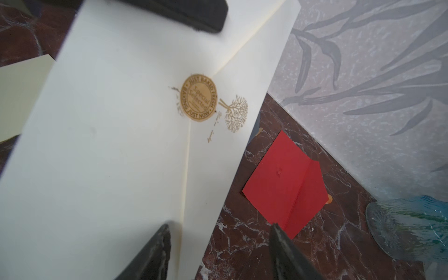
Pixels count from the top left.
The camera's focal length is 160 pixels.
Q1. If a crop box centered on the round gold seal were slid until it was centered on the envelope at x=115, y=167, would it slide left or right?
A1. Left

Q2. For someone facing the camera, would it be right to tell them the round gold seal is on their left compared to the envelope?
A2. Yes

